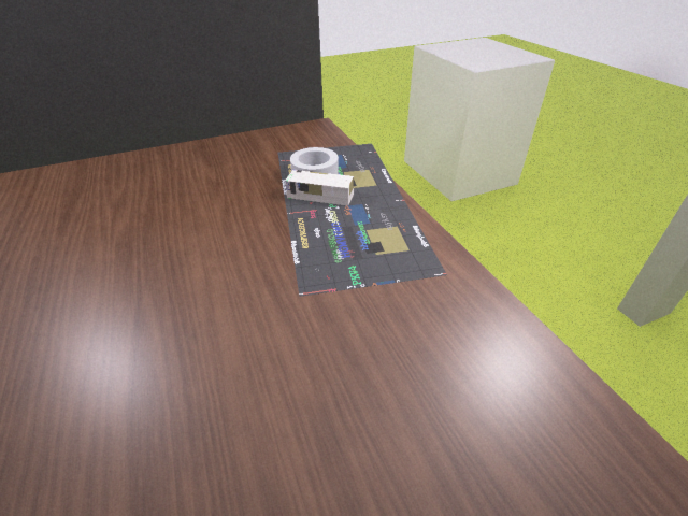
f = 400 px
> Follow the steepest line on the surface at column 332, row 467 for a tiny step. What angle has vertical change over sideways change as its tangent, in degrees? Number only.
0
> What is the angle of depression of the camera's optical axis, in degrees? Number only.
40
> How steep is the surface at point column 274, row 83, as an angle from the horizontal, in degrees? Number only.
90
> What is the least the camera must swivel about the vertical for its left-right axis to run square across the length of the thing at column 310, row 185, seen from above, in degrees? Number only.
75
